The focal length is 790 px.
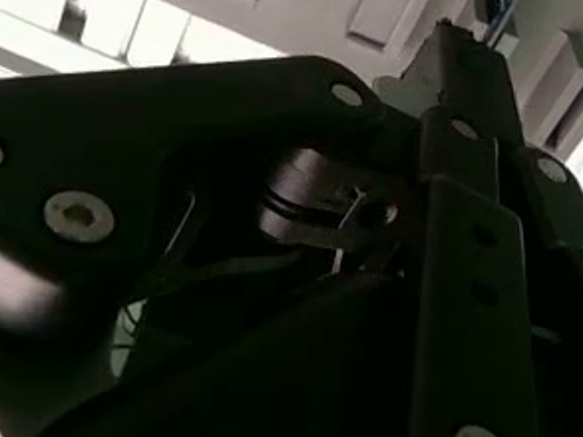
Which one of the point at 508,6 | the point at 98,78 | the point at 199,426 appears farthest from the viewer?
the point at 508,6

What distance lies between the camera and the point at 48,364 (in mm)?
77

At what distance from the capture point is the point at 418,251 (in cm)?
8.9

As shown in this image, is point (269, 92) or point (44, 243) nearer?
point (44, 243)

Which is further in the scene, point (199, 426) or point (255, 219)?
point (255, 219)

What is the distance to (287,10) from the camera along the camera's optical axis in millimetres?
255

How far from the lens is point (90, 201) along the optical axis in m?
0.080

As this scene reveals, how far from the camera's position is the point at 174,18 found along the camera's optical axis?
10.70 inches

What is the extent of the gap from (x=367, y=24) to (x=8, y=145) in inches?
7.12

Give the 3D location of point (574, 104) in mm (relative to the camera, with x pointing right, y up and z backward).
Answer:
(92, 37, -245)

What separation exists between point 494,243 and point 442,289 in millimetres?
15

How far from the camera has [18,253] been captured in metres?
0.072

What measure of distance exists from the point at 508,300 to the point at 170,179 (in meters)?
0.040

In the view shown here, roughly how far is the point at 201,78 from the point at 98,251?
0.035m

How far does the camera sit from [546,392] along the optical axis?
0.086 meters

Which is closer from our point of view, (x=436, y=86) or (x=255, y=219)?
(x=255, y=219)

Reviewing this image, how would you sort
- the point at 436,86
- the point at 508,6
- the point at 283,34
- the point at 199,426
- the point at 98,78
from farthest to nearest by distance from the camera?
1. the point at 283,34
2. the point at 508,6
3. the point at 436,86
4. the point at 98,78
5. the point at 199,426

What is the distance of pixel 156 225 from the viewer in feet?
0.273

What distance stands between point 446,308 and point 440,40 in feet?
0.270

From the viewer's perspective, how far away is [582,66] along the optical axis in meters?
0.230

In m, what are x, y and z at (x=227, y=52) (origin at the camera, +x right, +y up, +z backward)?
(-0.022, 0.058, -0.277)

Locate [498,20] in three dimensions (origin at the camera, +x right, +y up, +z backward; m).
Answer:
(0.062, 0.059, -0.226)

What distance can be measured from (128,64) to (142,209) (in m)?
0.225
